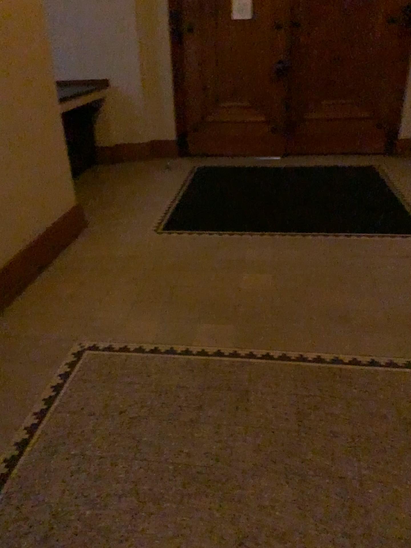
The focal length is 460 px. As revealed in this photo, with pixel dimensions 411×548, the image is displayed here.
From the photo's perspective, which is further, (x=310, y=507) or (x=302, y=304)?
(x=302, y=304)

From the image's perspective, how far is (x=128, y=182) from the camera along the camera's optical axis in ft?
16.1

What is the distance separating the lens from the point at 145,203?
426 cm

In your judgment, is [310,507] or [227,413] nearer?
[310,507]

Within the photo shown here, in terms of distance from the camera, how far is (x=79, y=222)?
3.66 m

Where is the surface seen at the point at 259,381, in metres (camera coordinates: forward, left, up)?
(2.03, -0.24, -0.50)

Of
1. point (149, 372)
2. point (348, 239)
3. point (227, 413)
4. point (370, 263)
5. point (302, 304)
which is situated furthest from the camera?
point (348, 239)

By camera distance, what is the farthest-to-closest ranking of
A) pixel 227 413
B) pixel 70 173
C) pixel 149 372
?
pixel 70 173 > pixel 149 372 > pixel 227 413

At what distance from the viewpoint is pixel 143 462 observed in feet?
5.43

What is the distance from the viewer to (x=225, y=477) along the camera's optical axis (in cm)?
159

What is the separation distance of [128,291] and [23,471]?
1317 mm

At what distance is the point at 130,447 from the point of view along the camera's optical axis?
1.72 meters

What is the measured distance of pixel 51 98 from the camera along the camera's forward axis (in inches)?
126

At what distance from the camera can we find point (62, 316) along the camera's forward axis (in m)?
2.56

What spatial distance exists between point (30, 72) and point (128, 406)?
7.34 ft

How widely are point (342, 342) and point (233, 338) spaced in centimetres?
54

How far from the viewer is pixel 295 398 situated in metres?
1.92

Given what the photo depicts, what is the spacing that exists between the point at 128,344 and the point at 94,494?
856mm

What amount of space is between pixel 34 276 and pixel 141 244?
0.82m

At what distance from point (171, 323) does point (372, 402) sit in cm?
108

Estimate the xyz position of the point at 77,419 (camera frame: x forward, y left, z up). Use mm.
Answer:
(1854, 517, -614)

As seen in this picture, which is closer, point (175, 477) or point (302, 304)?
point (175, 477)

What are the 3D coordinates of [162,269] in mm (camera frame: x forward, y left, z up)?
(3045, 279, -11)
